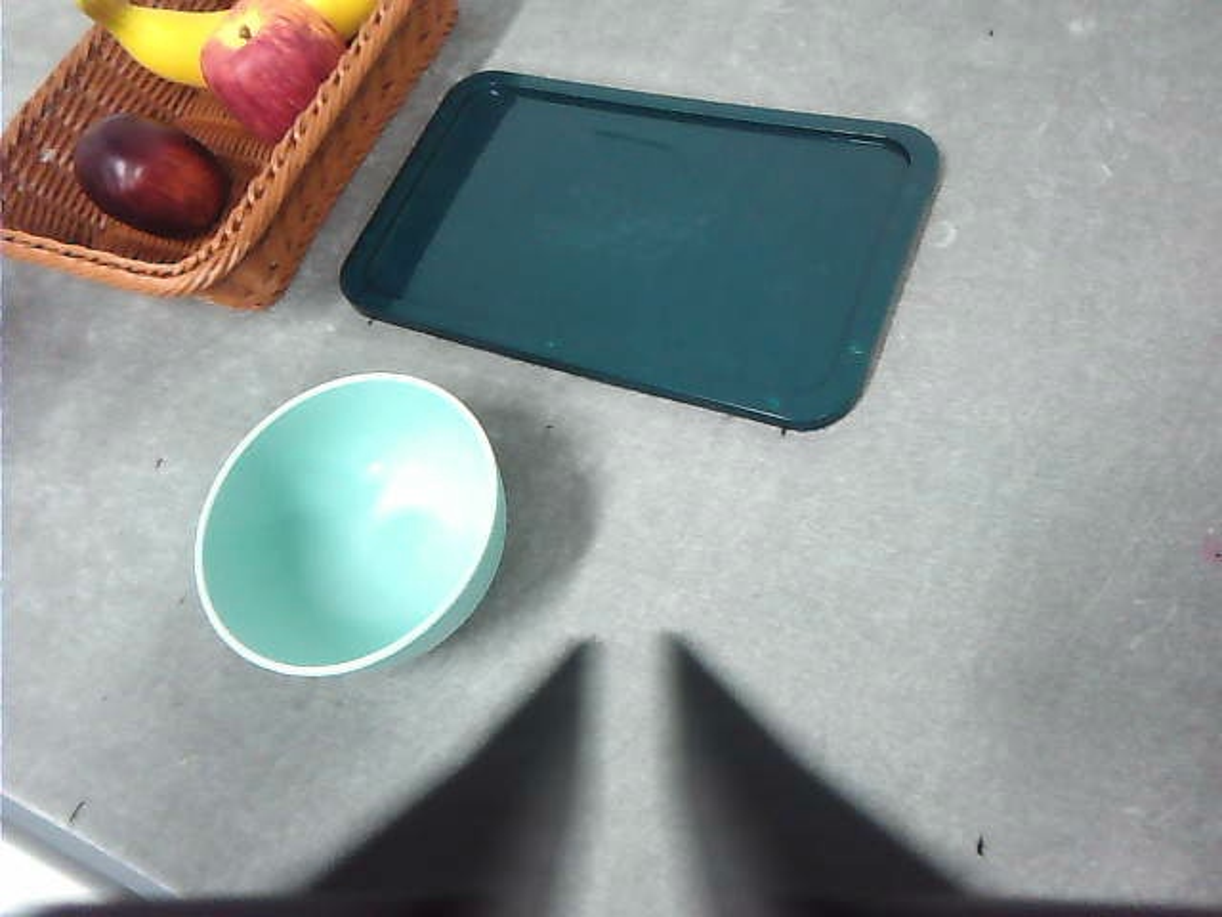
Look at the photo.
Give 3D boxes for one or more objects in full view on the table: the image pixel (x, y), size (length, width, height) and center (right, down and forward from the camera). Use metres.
mint green bowl: [361, 522], [0.120, 0.117, 0.047], [-0.099, 0.031, 0.356] m

